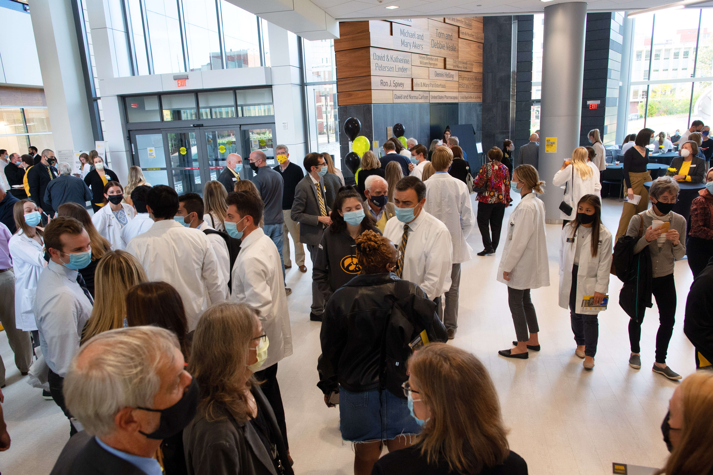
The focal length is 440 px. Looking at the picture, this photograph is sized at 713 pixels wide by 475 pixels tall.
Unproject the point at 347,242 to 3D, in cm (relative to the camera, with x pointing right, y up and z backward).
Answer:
(-7, -4, -321)

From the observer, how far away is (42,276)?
7.79 ft

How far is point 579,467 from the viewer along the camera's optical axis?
2547mm

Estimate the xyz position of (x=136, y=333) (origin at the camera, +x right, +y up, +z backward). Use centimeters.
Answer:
(-56, -25, -112)

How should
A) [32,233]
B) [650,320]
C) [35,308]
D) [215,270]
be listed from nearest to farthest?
1. [35,308]
2. [215,270]
3. [32,233]
4. [650,320]

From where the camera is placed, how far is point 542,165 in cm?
799

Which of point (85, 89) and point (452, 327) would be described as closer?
point (452, 327)

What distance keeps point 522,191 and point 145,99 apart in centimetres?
1146

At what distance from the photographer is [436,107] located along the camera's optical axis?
11.6 meters

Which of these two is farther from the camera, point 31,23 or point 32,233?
point 31,23

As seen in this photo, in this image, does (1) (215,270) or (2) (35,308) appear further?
(1) (215,270)

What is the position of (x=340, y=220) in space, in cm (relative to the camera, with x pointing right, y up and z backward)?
(-12, 12, -326)

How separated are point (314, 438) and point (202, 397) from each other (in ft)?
5.67

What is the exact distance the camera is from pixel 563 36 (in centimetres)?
739

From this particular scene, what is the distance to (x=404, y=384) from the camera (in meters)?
1.39

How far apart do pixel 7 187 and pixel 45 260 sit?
1161 cm

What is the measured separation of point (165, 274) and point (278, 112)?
8.99 m

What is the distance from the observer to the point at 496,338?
4180 mm

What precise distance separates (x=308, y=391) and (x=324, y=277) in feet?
3.17

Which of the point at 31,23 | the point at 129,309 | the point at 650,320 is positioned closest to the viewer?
the point at 129,309

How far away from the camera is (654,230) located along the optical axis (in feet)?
10.3

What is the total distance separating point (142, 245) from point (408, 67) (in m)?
8.82

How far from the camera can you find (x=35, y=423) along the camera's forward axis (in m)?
3.27
